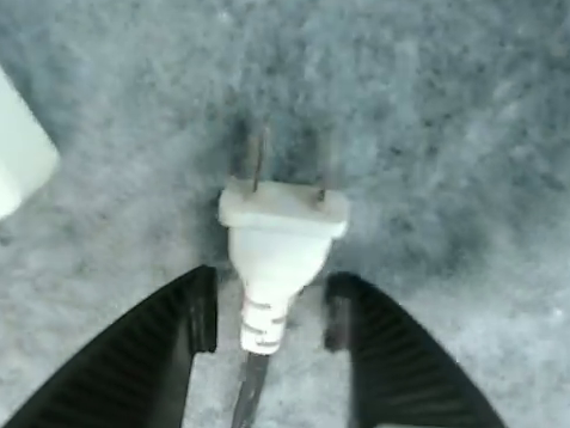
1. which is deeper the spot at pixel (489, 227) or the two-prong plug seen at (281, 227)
the spot at pixel (489, 227)
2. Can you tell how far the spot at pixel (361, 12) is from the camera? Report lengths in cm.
10.4 centimeters
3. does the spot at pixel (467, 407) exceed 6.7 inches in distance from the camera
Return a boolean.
false
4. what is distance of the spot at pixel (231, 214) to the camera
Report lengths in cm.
10.5 centimeters
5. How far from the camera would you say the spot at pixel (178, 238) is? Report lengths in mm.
123 millimeters
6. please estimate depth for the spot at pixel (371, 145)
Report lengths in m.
0.117 meters
